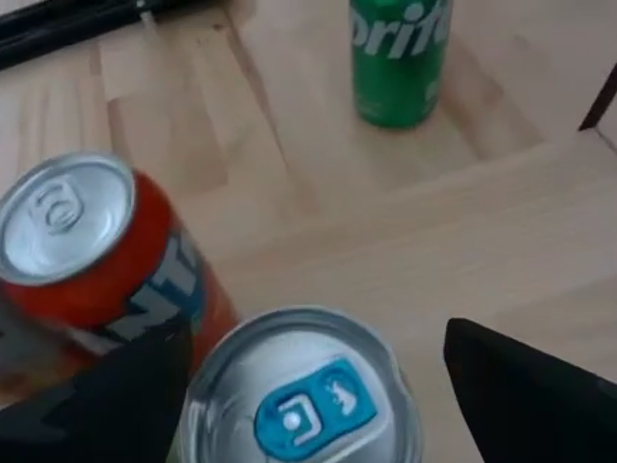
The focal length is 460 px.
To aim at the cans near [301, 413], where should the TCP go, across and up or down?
Left by 0.2 inches and down by 0.3 inches.
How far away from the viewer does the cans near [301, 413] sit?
3.8 inches.
